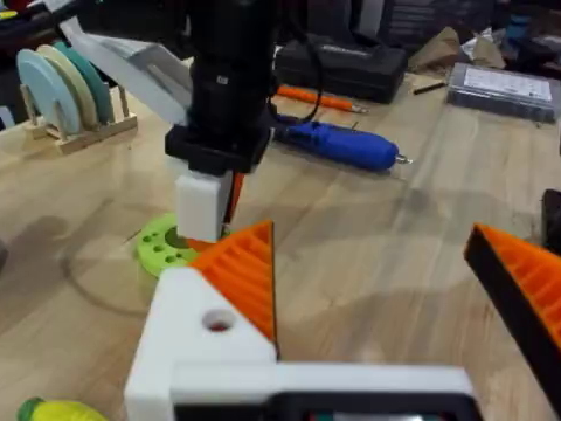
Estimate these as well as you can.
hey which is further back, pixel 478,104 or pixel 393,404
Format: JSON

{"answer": "pixel 478,104"}

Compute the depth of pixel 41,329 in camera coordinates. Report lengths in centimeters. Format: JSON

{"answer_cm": 33.7}

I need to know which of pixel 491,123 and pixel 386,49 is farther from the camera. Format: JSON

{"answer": "pixel 386,49"}

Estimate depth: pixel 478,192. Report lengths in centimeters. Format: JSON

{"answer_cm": 55.1}

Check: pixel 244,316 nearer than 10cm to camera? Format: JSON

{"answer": false}

